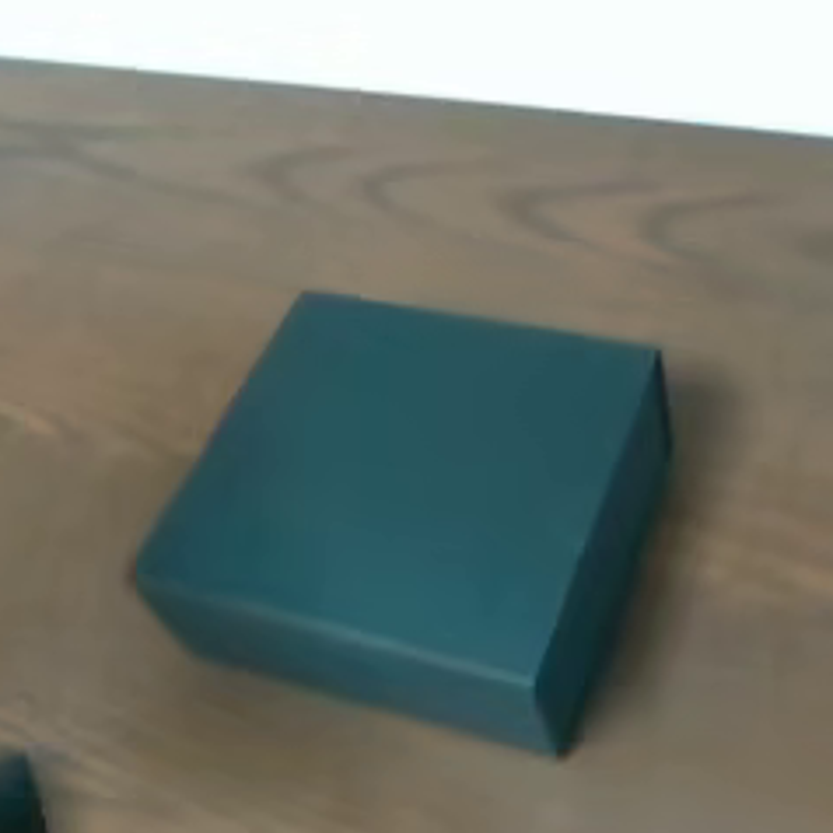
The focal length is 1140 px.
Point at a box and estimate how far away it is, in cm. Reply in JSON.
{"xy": [400, 530], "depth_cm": 50.8}
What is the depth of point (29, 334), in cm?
75.1
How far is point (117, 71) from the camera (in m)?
0.95
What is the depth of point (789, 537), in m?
0.57
